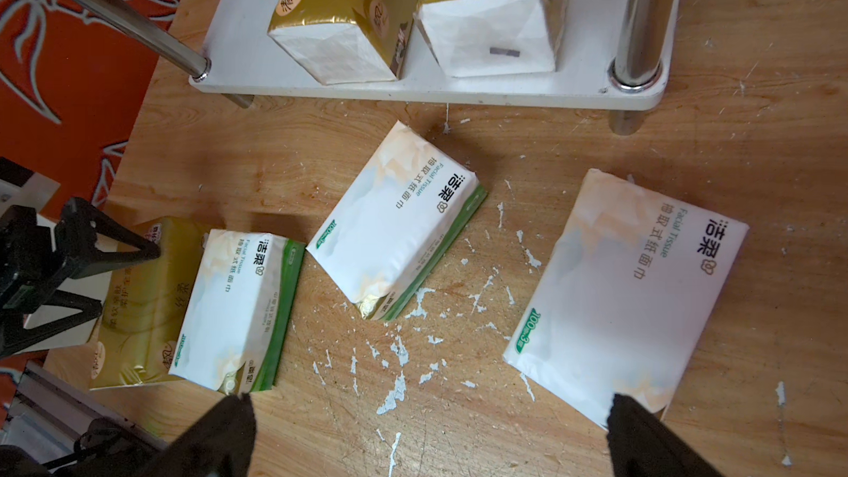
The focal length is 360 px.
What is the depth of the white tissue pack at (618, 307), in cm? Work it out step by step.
Physical size ≈ 12.9 cm
Edges: (573, 406), (670, 198)
Size in the image = √((670 − 573)² + (406 − 198)²) = 230 px
Depth = focal length × physical size ÷ size in the image = 360 × 12.9 ÷ 230 = 20.2 cm
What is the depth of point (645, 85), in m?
0.23
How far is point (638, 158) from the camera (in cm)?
28.2
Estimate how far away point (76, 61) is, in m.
0.56
